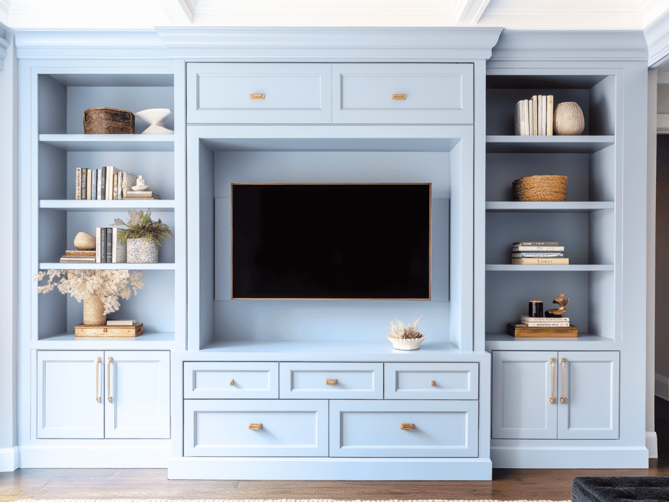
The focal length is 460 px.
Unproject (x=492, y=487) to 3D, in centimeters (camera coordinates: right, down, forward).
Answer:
(85, 128, 249)

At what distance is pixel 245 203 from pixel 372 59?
1134mm

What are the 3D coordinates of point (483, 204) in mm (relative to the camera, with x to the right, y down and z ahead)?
(848, -263, 2631)

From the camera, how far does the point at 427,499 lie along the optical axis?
7.75 feet

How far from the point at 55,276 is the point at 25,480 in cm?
116

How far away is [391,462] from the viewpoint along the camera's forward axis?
8.43 feet

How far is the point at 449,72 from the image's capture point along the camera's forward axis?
259cm

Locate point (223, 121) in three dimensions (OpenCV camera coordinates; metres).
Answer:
(-0.63, -0.73, 2.60)

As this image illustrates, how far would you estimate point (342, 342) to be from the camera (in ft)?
9.62

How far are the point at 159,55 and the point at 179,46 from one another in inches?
7.7

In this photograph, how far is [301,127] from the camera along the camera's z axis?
2.61m

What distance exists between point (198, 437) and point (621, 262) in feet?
8.68

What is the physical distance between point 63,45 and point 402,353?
263 centimetres

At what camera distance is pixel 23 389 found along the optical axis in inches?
106

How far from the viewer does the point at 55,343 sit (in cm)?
271

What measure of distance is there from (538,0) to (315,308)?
89.7 inches

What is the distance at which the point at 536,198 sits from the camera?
9.11 ft

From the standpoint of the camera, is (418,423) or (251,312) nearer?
(418,423)

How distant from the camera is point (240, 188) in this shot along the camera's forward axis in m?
2.87
